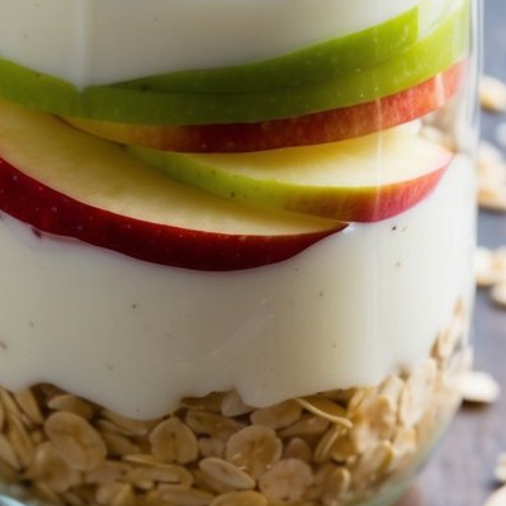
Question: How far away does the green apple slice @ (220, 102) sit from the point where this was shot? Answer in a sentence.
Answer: The distance from the camera to the green apple slice @ (220, 102) is 0.457 m.

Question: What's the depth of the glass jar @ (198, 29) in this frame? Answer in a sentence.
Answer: The image puts the glass jar @ (198, 29) at a depth of 0.454 m.

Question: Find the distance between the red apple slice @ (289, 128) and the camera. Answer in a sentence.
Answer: In this image, the depth of the red apple slice @ (289, 128) is roughly 0.464 m.

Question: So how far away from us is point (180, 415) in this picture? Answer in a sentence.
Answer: The estimated depth of point (180, 415) from the camera is 0.483 m.

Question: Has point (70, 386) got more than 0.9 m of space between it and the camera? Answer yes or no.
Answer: no

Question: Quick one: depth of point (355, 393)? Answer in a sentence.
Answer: The depth at point (355, 393) is 0.491 m.

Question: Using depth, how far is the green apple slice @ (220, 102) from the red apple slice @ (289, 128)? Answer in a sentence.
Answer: distance from the green apple slice @ (220, 102) to the red apple slice @ (289, 128) is roughly 0.013 m

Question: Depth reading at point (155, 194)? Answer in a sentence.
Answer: Looking through the camera, point (155, 194) is about 0.465 m away.

